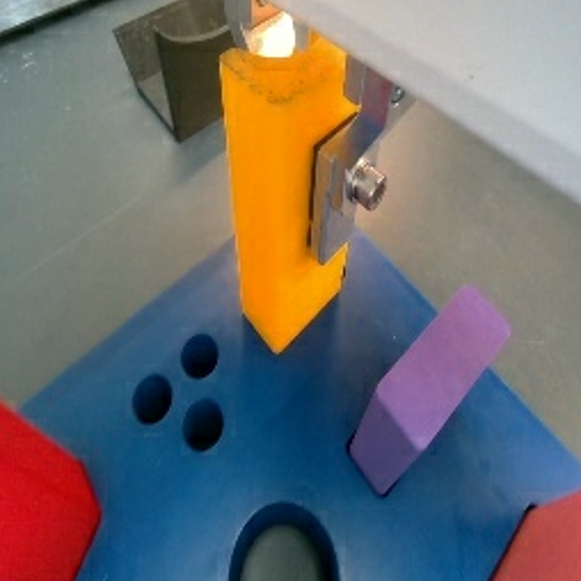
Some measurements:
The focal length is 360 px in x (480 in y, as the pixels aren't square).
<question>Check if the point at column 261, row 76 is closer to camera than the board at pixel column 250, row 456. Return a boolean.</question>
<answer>True</answer>
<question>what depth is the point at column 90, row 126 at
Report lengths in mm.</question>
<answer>About 327 mm.</answer>
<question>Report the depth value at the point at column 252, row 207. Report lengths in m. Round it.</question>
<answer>It's about 0.14 m away.</answer>
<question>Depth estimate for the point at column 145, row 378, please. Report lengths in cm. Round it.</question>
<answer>I'd say 17 cm.</answer>
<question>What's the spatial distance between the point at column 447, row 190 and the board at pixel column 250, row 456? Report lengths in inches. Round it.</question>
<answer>Around 10 in, point to point.</answer>
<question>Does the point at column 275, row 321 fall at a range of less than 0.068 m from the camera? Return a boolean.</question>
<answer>False</answer>
